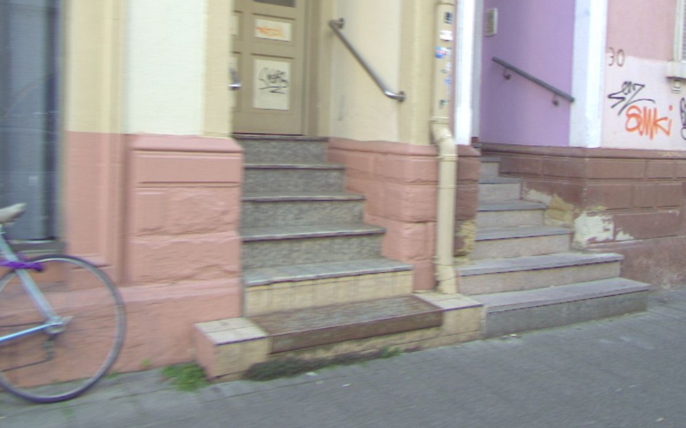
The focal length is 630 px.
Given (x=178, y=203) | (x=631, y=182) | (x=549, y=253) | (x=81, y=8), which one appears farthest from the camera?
(x=631, y=182)

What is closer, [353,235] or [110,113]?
[110,113]

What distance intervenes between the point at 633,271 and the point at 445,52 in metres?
2.89

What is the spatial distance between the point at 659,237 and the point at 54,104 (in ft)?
17.6

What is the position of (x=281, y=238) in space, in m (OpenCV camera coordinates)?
(-0.41, 0.15, 4.10)

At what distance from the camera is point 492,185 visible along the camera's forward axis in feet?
19.2

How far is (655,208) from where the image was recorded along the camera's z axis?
6131 mm

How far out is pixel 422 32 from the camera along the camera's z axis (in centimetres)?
432

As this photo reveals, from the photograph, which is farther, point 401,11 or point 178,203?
point 401,11

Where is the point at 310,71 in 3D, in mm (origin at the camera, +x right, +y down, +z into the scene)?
(-275, -1142, 5184)

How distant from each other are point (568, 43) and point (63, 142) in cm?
424

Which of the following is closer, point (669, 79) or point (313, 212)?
point (313, 212)

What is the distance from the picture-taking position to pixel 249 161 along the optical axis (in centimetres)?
451

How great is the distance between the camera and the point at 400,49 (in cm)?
438

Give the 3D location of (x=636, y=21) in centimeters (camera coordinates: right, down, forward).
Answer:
(263, -168, 577)

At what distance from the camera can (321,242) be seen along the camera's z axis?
166 inches

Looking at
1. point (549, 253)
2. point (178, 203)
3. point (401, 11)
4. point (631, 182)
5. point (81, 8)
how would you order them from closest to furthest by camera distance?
1. point (81, 8)
2. point (178, 203)
3. point (401, 11)
4. point (549, 253)
5. point (631, 182)

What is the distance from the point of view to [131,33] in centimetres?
322

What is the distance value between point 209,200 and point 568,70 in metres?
3.55

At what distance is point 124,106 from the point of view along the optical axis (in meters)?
3.26

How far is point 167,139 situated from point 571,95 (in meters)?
3.67

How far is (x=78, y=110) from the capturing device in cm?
316

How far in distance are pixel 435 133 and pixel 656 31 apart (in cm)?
301
